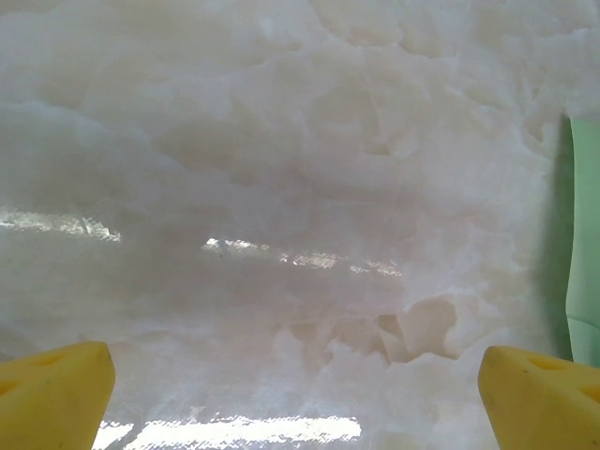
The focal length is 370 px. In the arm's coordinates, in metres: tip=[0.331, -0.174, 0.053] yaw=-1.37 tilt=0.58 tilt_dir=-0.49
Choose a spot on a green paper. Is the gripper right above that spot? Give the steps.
Green paper: at (584, 277)
Where the gripper would land: (253, 322)
Error right in the picture ~ 0.174 m
Error up in the picture ~ 0.008 m
Picture right, in the arm's axes = (cos(yaw), sin(yaw)) = (cos(-1.37), sin(-1.37)) = (0.199, -0.980)
Picture up, in the arm's axes = (-sin(yaw), cos(yaw)) = (0.980, 0.199)
Move = error right * picture right + error up * picture up = 0.174 * (0.199, -0.980) + 0.008 * (0.980, 0.199) = (0.042, -0.169) m
New position = tip + move = (0.331, -0.174) + (0.042, -0.169) = (0.373, -0.343) m
Distance to move = sqrt(0.042**2 + (-0.169)**2) = 0.174 m
Lined up (within 0.02 m)? 0.174 >= 0.02, so no
